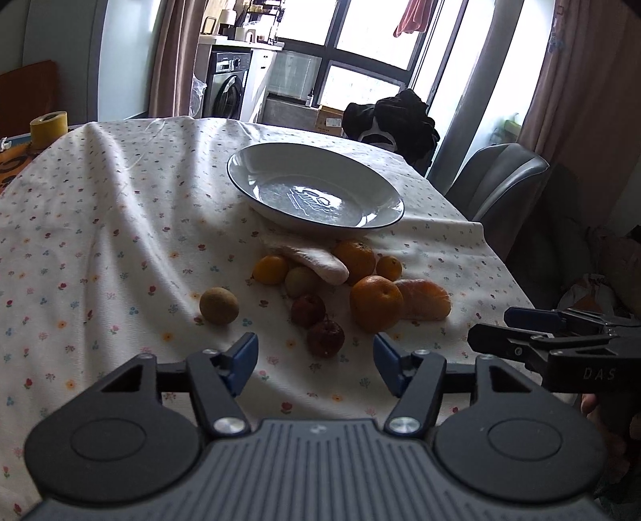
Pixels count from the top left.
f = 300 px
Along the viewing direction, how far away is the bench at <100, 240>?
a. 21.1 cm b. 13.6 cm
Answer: a
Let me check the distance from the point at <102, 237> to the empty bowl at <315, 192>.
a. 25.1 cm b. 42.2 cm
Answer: a
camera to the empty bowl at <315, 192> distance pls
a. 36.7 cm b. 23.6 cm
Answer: a
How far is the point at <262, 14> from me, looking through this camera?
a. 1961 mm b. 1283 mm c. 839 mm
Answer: a
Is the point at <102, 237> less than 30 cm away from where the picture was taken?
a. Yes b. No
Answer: a
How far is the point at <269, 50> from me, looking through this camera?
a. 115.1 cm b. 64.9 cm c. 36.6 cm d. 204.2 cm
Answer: d
